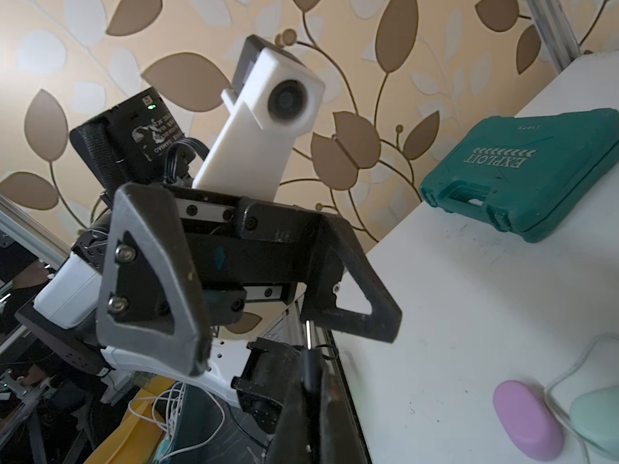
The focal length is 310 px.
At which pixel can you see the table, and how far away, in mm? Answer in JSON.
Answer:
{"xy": [530, 286], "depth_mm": 377}

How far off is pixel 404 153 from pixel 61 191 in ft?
2.280

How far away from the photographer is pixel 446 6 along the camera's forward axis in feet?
1.943

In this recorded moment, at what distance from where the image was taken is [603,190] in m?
0.388

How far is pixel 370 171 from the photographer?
0.677 meters

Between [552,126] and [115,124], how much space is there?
1.776ft

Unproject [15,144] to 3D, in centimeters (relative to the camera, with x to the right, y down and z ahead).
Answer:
(-53.4, -14.8, 55.8)

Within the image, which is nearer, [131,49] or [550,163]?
[550,163]

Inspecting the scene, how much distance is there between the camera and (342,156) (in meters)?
0.655

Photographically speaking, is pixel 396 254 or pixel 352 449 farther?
pixel 396 254

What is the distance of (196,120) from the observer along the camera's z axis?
1.932ft

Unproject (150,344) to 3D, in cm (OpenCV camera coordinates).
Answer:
(-6.3, 4.2, 12.5)

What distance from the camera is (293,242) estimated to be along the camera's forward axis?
0.680 ft

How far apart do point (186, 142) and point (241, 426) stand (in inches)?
20.57

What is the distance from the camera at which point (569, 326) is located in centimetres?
32.2

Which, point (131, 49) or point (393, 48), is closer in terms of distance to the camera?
point (131, 49)

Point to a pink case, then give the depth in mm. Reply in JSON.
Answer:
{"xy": [528, 425], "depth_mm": 279}

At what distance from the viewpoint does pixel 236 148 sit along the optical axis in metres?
0.176

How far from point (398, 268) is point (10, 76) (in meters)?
0.742
